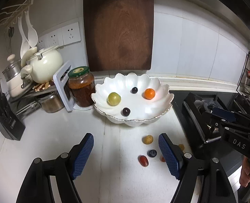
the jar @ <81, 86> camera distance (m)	0.34
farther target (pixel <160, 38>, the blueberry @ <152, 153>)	pixel <160, 38>
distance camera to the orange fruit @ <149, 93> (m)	0.40
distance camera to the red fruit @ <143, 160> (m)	0.23
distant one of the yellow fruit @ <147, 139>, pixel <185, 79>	pixel <185, 79>
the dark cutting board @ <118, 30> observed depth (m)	0.33
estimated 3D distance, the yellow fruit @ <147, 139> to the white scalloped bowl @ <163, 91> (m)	0.21
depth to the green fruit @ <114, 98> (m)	0.37
